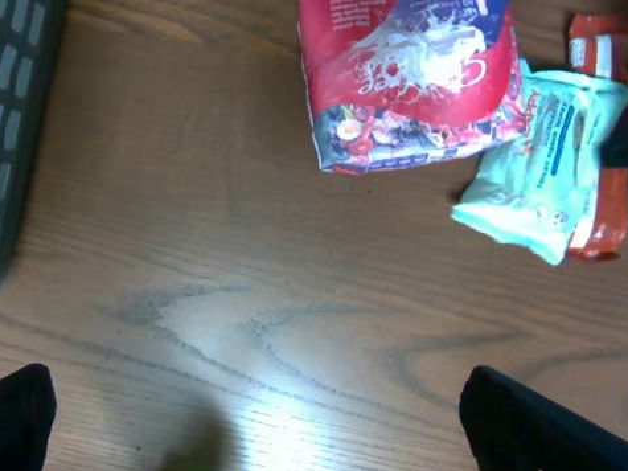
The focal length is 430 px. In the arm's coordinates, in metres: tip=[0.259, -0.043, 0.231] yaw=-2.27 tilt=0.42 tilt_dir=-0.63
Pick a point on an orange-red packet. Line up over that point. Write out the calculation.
Orange-red packet: pixel (602, 199)
Where the gripper would land: (262, 271)
Offset right in the picture ≈ 0.233 m
Offset up in the picture ≈ 0.056 m
Picture right, in the arm's axes = (cos(yaw), sin(yaw)) = (cos(-2.27), sin(-2.27)) = (-0.644, -0.765)
Picture up, in the arm's axes = (-sin(yaw), cos(yaw)) = (0.765, -0.644)
Move = offset right × picture right + offset up × picture up = 0.233 × (-0.644, -0.765) + 0.056 × (0.765, -0.644) = (-0.107, -0.214) m
New position = tip + move = (0.259, -0.043) + (-0.107, -0.214) = (0.152, -0.257) m
Distance to move = √((-0.107)² + (-0.214)²) = 0.239 m
Already lined up (within 0.02 m)? 0.239 ≥ 0.02, so no
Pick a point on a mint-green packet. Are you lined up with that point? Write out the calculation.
Mint-green packet: pixel (542, 164)
Where the gripper would land: (262, 271)
Offset right in the picture ≈ 0.181 m
Offset up in the picture ≈ 0.077 m
Picture right, in the arm's axes = (cos(yaw), sin(yaw)) = (cos(-2.27), sin(-2.27)) = (-0.644, -0.765)
Picture up, in the arm's axes = (-sin(yaw), cos(yaw)) = (0.765, -0.644)
Move = offset right × picture right + offset up × picture up = 0.181 × (-0.644, -0.765) + 0.077 × (0.765, -0.644) = (-0.058, -0.188) m
New position = tip + move = (0.259, -0.043) + (-0.058, -0.188) = (0.201, -0.231) m
Distance to move = √((-0.058)² + (-0.188)²) = 0.197 m
Lined up (within 0.02 m)? 0.197 ≥ 0.02, so no
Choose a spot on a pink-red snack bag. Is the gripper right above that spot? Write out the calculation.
Pink-red snack bag: pixel (410, 80)
Where the gripper would land: (262, 271)
Offset right in the picture ≈ 0.091 m
Offset up in the picture ≈ 0.126 m
Picture right, in the arm's axes = (cos(yaw), sin(yaw)) = (cos(-2.27), sin(-2.27)) = (-0.644, -0.765)
Picture up, in the arm's axes = (-sin(yaw), cos(yaw)) = (0.765, -0.644)
Move = offset right × picture right + offset up × picture up = 0.091 × (-0.644, -0.765) + 0.126 × (0.765, -0.644) = (0.038, -0.151) m
New position = tip + move = (0.259, -0.043) + (0.038, -0.151) = (0.297, -0.194) m
Distance to move = √(0.038² + (-0.151)²) = 0.156 m
Lined up (within 0.02 m)? 0.156 ≥ 0.02, so no
